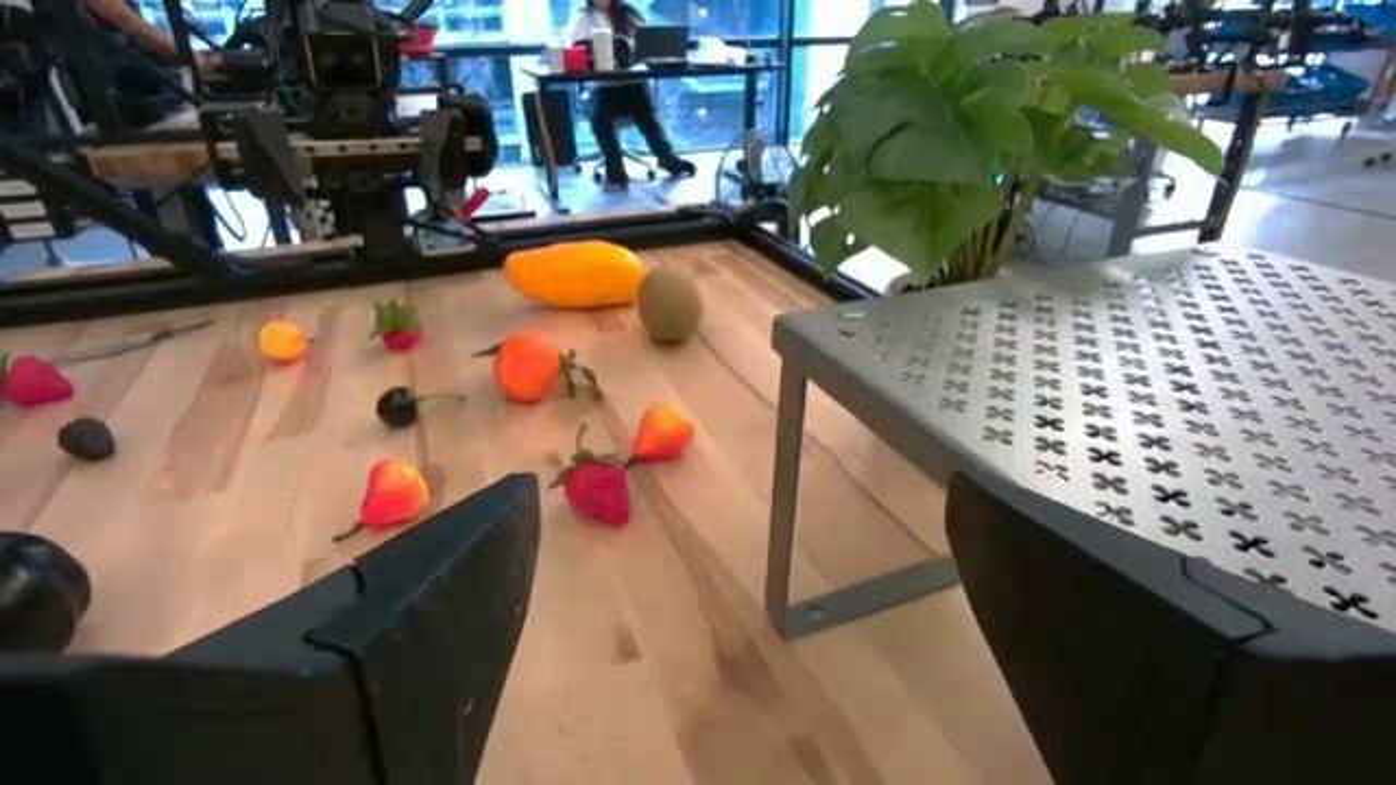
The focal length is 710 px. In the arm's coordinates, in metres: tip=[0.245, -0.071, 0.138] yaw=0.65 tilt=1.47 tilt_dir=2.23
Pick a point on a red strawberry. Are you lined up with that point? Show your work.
Red strawberry: pixel (594, 482)
Going straight down, the gripper lands: below the image
Gap right in the image ≈ -0.066 m
Gap up in the image ≈ 0.199 m
Image right, in the arm's axes = (cos(yaw), sin(yaw)) = (cos(0.65), sin(0.65)) = (0.796, 0.605)
Image up, in the arm's axes = (-sin(yaw), cos(yaw)) = (-0.605, 0.796)
Move = gap right × image right + gap up × image up = -0.066 × (0.796, 0.605) + 0.199 × (-0.605, 0.796) = (-0.173, 0.118) m
Target = tip + move = (0.245, -0.071) + (-0.173, 0.118) = (0.072, 0.047) m
Length of the move = √((-0.173)² + 0.118²) = 0.209 m
Lined up (within 0.02 m)? 0.209 ≥ 0.02, so no
